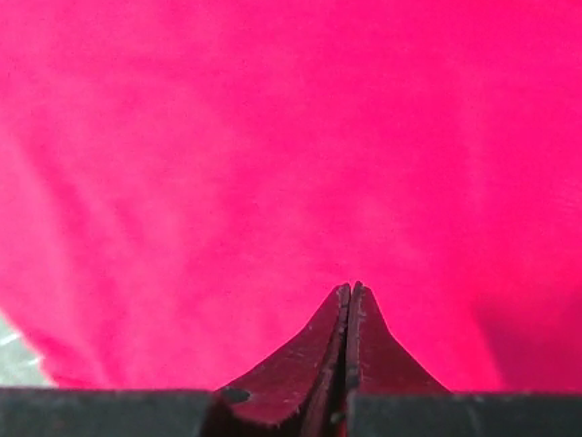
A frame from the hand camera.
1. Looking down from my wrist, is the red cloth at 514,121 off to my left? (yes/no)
no
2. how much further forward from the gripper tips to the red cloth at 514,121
The red cloth at 514,121 is 4.8 centimeters ahead.
